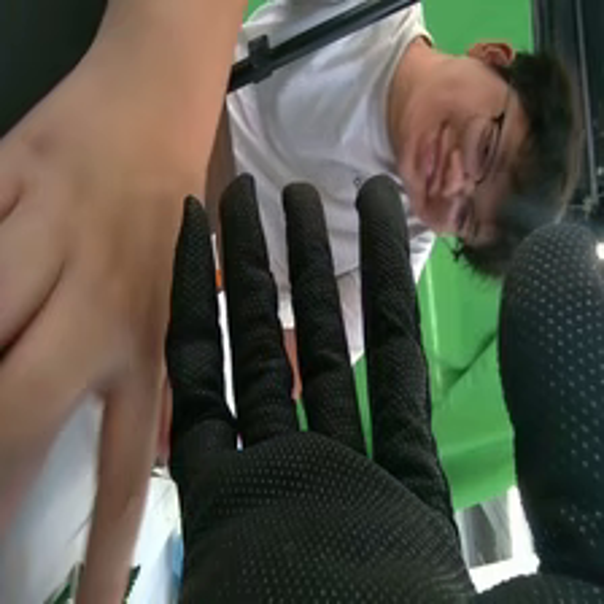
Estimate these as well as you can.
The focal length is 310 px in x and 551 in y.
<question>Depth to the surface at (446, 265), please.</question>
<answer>about 138.2 centimeters</answer>
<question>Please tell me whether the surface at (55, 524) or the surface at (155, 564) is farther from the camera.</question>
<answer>the surface at (155, 564)</answer>
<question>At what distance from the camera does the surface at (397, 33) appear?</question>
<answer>about 53.0 centimeters</answer>
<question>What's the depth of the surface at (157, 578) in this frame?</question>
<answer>about 20.7 centimeters</answer>
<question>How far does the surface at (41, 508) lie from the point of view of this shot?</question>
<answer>about 13.9 centimeters</answer>
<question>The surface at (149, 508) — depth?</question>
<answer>about 20.7 centimeters</answer>
